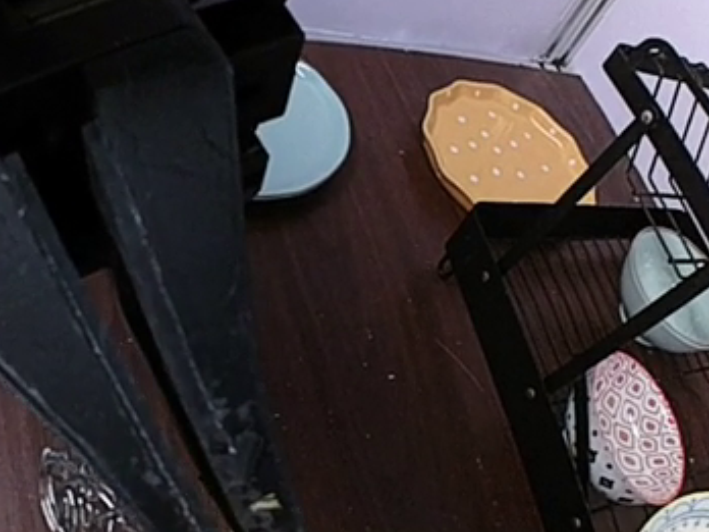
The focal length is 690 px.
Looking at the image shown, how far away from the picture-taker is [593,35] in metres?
0.840

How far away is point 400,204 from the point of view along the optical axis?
1.960ft

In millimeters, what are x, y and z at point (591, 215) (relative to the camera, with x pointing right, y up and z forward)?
(212, 46, 595)

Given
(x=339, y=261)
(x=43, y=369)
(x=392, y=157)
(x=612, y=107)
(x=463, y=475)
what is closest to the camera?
(x=43, y=369)

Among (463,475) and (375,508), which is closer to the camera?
(375,508)

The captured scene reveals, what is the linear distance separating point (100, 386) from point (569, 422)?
42.9cm

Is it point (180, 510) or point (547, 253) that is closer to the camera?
point (180, 510)

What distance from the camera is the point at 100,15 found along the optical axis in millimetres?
86

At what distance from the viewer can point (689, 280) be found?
344 millimetres

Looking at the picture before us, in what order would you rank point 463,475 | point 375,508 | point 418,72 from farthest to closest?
point 418,72
point 463,475
point 375,508

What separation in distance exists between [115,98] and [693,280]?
336mm

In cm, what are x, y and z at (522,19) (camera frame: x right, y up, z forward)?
(21.7, 31.4, 83.2)

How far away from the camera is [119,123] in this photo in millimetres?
82

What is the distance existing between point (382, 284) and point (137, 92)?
1.519 feet

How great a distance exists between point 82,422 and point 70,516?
340 millimetres

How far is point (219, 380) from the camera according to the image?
0.085 metres

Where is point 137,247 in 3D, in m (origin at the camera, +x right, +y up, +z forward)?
(-0.026, 0.002, 0.082)

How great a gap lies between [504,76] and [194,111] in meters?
0.746

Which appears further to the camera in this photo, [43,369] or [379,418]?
[379,418]

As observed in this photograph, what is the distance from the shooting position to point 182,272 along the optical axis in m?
0.084

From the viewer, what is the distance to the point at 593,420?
42.5cm

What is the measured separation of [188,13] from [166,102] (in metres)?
0.016

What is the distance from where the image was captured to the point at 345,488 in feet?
1.439
